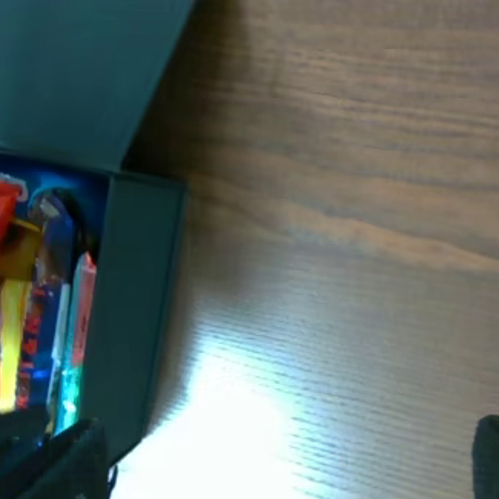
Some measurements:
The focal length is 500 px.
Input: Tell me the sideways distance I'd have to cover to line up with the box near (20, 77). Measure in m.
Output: Around 0.142 metres to the left.
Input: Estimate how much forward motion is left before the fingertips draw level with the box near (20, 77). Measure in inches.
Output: The box near (20, 77) is 8.3 inches ahead.
